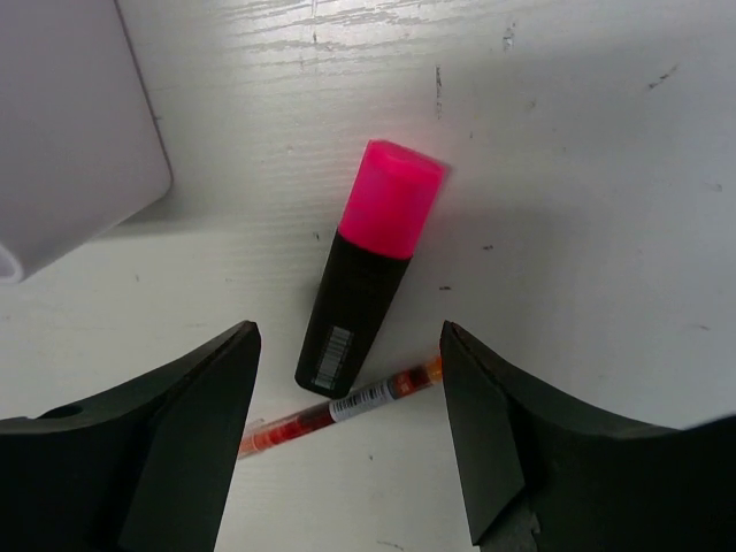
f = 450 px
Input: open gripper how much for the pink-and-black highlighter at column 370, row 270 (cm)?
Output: 2.7 centimetres wide.
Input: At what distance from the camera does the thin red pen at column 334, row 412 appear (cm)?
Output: It's roughly 20.0 centimetres from the lens.
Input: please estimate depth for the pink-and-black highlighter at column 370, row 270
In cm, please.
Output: It's about 15.5 centimetres away.
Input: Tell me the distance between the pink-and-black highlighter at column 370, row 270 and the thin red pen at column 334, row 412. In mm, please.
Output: I'd say 78 millimetres.
